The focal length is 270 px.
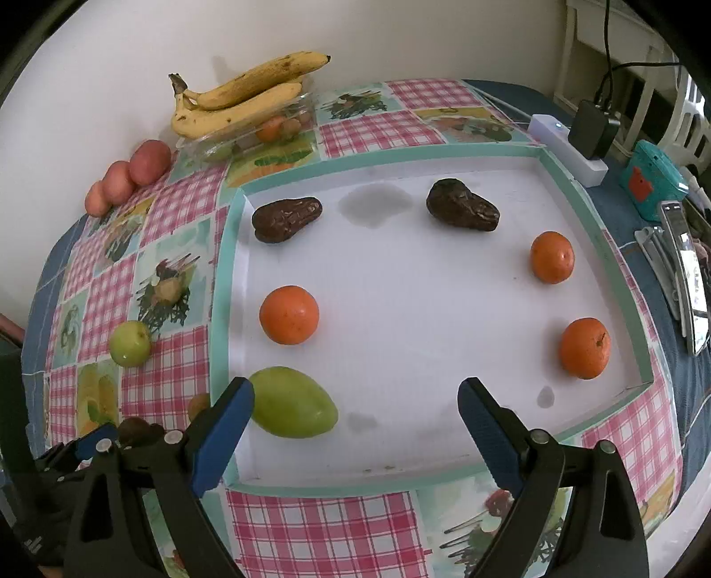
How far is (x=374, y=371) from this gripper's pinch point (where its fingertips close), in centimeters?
3.3

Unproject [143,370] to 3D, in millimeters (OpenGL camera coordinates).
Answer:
(-190, -58, -188)

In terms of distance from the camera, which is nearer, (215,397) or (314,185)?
(215,397)

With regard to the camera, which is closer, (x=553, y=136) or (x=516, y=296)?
(x=516, y=296)

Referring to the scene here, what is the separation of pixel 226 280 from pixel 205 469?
0.467 feet

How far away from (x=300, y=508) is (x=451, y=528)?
3.68 inches

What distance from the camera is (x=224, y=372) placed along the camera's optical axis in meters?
0.154

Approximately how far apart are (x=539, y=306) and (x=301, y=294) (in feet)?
0.524

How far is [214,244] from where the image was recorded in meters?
0.229

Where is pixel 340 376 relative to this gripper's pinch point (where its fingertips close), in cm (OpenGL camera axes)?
(-1.0, -0.7, -3.3)

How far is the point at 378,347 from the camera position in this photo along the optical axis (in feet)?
0.545

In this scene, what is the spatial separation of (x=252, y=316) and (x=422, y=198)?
16.2cm

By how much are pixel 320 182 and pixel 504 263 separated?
0.163 meters

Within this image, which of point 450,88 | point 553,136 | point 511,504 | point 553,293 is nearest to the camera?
point 511,504

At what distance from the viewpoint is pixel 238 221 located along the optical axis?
20.4 centimetres

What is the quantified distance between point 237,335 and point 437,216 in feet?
0.542

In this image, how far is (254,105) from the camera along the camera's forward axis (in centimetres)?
23.4

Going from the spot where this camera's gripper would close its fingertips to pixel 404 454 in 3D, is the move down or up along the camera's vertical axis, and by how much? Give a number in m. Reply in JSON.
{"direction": "down", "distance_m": 0.049}

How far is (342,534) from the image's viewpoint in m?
0.122

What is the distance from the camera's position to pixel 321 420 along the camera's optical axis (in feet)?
0.431

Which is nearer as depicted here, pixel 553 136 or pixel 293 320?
pixel 293 320

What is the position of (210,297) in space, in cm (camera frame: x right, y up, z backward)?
(-12.0, 0.7, -20.5)

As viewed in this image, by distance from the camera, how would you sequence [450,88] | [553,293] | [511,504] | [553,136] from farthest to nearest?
[450,88] > [553,136] > [553,293] > [511,504]

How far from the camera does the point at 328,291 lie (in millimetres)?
186

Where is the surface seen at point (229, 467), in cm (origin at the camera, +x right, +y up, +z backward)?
(-7.2, -9.3, -12.5)

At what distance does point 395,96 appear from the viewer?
311 millimetres

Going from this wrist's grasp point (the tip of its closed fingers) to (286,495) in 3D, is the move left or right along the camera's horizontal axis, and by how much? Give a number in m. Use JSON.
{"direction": "left", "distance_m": 0.036}
